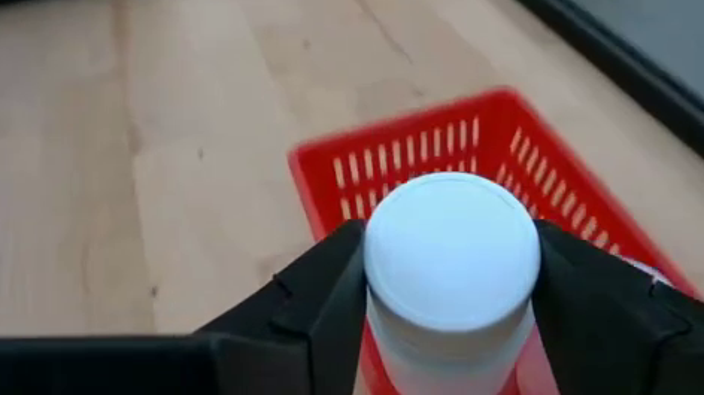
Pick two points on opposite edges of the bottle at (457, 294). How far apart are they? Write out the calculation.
True size: about 3.0 cm
Edges: (369, 294), (530, 294)
Size in pixels = 530 - 369 = 161 px
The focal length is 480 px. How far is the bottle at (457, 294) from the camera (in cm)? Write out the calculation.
Depth = focal length * true size / size in pixels = 480 * 3.0 / 161 = 8.9 cm
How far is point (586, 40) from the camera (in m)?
0.342
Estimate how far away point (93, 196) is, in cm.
25.5
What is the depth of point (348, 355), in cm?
8.2
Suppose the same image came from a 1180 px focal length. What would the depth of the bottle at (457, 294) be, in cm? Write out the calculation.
Depth = focal length * true size / size in pixels = 1180 * 3.0 / 161 = 22.0 cm
